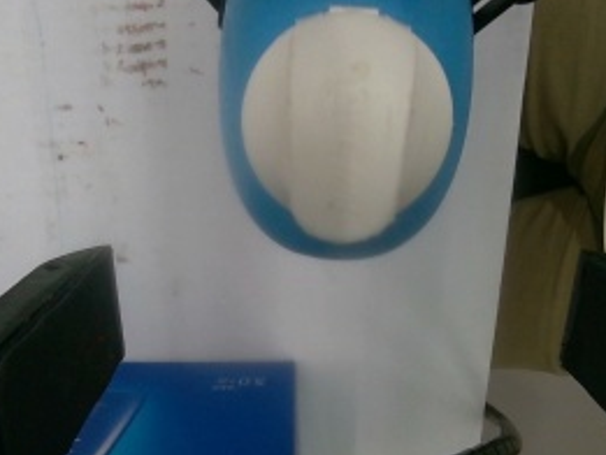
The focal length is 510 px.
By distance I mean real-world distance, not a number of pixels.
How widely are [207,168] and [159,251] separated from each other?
66 millimetres

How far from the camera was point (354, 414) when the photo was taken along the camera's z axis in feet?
1.199

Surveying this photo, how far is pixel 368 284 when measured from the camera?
0.343 m

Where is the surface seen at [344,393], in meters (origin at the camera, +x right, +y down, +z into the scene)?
(0.030, 0.119, 0.361)

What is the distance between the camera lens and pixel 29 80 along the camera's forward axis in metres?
0.310

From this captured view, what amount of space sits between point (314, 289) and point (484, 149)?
14.3 cm

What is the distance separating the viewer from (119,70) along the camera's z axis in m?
0.310

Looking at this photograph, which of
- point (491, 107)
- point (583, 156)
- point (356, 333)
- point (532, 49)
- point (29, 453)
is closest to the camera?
point (29, 453)

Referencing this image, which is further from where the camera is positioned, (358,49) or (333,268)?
(333,268)

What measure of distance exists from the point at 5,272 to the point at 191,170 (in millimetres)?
148

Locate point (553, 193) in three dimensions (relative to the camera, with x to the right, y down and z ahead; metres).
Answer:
(0.232, -0.031, 0.471)

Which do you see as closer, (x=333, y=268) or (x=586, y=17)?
(x=333, y=268)

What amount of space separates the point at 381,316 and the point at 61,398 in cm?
29.2

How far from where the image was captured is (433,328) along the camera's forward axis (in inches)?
13.87

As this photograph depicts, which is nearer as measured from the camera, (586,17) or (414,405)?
(414,405)

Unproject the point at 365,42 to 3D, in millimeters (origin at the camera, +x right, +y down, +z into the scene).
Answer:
(10, -29, 80)

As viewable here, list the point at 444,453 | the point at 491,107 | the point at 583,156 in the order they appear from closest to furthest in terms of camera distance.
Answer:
the point at 491,107 → the point at 444,453 → the point at 583,156

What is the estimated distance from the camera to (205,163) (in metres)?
0.324

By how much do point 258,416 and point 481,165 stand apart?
20.9cm

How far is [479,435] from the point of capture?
1.222ft

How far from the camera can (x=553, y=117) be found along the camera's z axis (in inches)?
17.31

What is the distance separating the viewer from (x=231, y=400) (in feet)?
1.002

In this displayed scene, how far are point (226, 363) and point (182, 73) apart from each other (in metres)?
0.196
